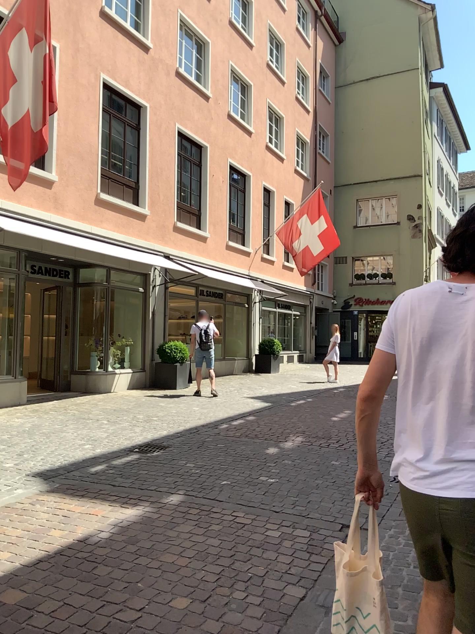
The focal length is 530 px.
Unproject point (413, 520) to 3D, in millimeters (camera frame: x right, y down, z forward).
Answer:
(480, 562, 1450)

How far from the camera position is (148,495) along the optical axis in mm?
4281

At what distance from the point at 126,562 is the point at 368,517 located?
1.90m

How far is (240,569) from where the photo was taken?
305 centimetres

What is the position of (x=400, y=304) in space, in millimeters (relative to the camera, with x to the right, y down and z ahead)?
(471, -31, 1531)

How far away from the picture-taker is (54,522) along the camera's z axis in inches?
143

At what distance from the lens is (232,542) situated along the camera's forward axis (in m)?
3.42

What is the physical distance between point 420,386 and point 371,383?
0.15m

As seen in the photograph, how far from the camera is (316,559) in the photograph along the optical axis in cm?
324

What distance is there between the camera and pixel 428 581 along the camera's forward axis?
155cm

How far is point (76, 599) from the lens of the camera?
2654 millimetres

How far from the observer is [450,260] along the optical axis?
1526 mm

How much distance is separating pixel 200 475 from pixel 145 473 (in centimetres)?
51

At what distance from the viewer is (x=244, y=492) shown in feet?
14.5

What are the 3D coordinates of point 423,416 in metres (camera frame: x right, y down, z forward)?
(0.51, 0.28, 1.45)
